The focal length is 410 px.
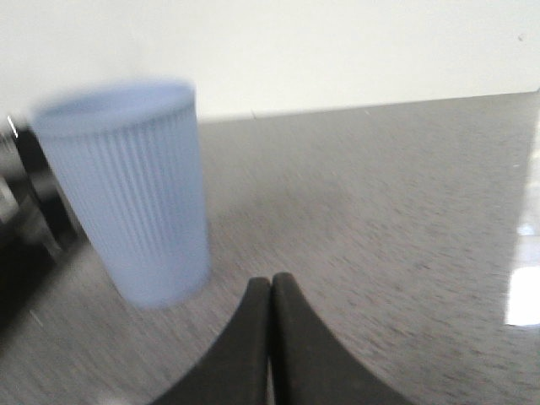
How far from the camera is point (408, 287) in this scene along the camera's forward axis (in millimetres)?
224

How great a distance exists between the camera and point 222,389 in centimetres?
6.4

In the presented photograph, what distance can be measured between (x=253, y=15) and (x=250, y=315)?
487 millimetres

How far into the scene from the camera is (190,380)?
0.07 metres

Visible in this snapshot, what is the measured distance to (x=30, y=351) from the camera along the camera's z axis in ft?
0.71

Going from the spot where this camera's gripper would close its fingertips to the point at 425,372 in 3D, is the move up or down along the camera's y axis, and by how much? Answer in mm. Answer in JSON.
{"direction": "down", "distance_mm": 44}

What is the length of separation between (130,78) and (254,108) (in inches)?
6.56

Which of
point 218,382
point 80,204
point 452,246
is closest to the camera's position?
point 218,382

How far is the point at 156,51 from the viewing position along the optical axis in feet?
1.74

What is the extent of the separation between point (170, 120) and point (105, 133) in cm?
2.9

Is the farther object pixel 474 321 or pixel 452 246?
pixel 452 246

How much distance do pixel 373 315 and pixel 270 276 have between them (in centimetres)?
6.6

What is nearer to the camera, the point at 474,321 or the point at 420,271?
the point at 474,321

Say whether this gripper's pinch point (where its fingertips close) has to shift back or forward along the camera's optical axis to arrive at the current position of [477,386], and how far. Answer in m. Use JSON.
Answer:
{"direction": "forward", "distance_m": 0.050}

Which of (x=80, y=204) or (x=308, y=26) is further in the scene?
(x=308, y=26)

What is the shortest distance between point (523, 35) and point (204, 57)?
396 mm

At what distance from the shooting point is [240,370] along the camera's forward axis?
0.228 ft

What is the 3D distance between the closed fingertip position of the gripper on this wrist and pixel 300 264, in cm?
13.8

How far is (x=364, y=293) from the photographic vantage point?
224 millimetres

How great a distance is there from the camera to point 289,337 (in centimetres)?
8.1

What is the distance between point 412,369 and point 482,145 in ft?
0.92

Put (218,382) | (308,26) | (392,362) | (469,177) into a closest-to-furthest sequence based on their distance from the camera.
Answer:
(218,382), (392,362), (469,177), (308,26)

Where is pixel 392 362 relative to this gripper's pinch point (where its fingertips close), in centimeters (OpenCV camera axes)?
(5.2, 4.2, 6.5)

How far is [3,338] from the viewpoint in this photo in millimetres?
225

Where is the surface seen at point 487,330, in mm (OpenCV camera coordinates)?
(99, 63, 193)

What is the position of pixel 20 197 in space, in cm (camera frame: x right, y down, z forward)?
(-22.0, 0.3, 36.2)

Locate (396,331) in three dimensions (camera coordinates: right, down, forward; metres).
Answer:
(0.059, 0.065, 0.198)
